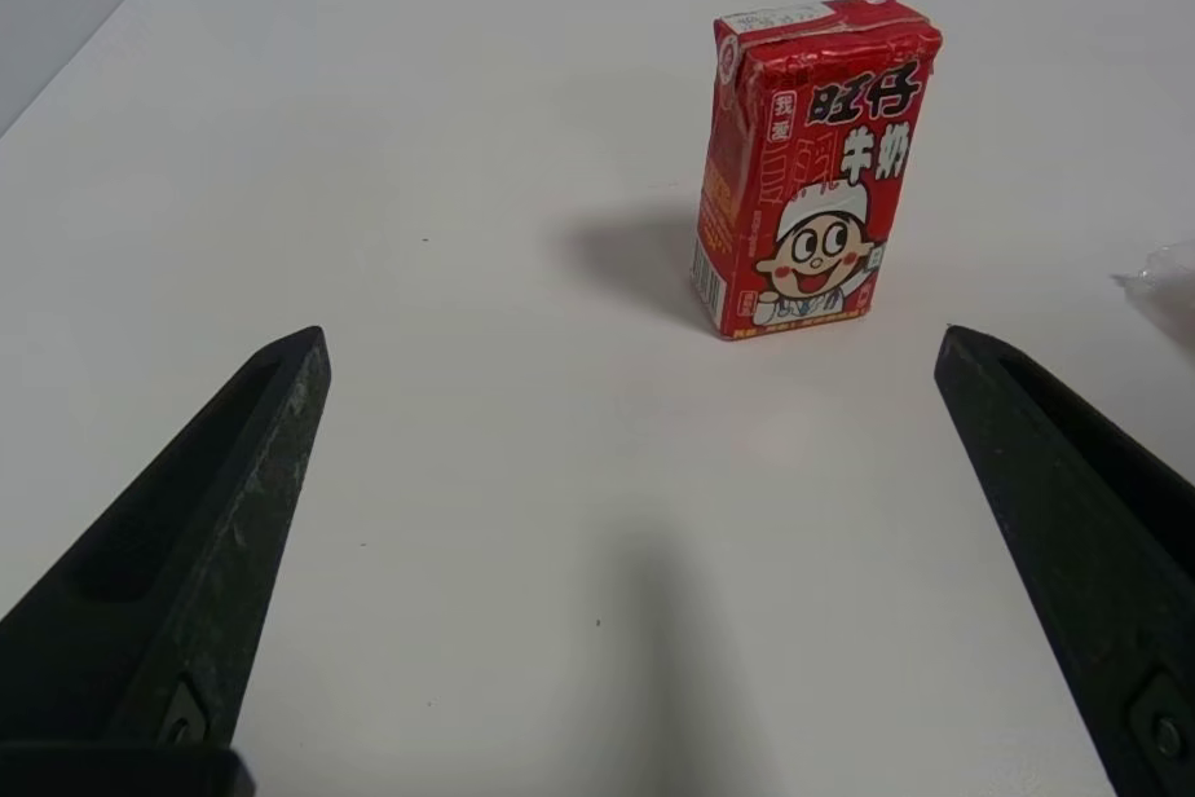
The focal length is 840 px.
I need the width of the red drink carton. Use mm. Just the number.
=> 50
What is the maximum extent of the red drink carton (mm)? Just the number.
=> 88
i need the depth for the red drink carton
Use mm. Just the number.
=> 190
